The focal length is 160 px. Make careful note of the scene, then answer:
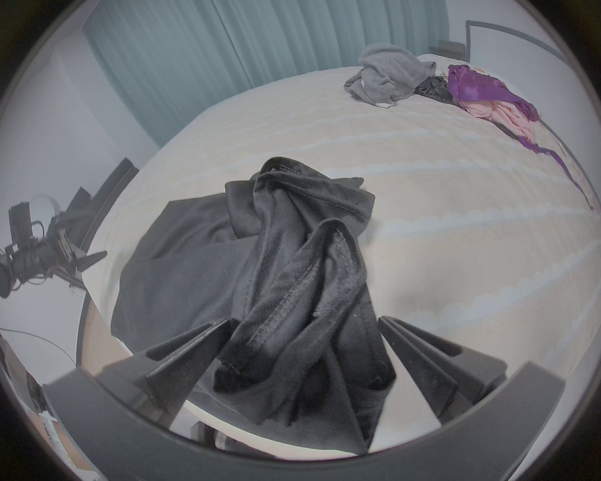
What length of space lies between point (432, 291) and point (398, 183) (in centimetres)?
10.8

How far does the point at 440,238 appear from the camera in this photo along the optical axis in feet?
0.352

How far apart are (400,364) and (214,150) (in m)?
0.450

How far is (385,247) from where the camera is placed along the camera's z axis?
0.118m

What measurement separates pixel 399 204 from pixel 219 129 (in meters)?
0.541

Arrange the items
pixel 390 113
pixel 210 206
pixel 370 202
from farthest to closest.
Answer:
1. pixel 390 113
2. pixel 210 206
3. pixel 370 202

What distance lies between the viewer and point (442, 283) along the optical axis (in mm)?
91

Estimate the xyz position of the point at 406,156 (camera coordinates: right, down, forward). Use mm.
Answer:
(127, -102, 159)

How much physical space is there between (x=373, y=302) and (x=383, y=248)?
0.042 m

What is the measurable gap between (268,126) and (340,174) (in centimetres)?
23.8

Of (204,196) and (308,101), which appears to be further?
(308,101)

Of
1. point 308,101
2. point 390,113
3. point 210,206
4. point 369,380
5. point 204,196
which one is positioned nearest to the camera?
point 369,380

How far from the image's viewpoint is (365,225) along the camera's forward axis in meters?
0.116

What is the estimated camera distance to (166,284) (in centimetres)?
14.0

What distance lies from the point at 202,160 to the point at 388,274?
401 millimetres

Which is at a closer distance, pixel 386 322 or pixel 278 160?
pixel 386 322

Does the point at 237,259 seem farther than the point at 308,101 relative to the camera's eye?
No

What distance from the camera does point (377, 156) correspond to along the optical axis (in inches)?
6.66

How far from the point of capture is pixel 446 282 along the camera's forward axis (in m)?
0.091

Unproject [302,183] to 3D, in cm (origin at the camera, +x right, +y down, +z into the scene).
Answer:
(0.2, -4.6, 12.7)

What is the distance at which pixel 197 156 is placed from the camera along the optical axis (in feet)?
1.084

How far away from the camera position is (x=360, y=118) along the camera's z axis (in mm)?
225

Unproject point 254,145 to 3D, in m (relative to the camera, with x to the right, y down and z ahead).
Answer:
(-0.084, -0.174, 0.262)
